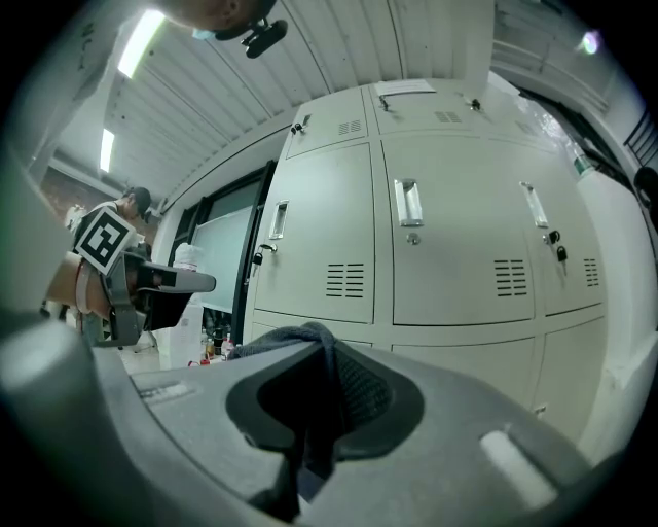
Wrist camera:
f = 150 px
Please determine how far apart the spot at pixel [260, 240] and the locker doors at [452, 238] are. Report lengths in mm. About 415mm apart.
What's the extra depth of the spot at pixel [364, 128] beyond the spot at pixel [363, 216] (mm)? Something like 67mm.
Is the spot at pixel [217, 166] nearer the camera than the locker doors at [452, 238], or is it the reverse? The locker doors at [452, 238] is closer to the camera.
what is distance of the spot at pixel [260, 240] to the camera
Report lengths in mm. 373mm or so.
Guess how far the spot at pixel [238, 284] is from the lens. Report lengths in mm. Roughly 1323mm.
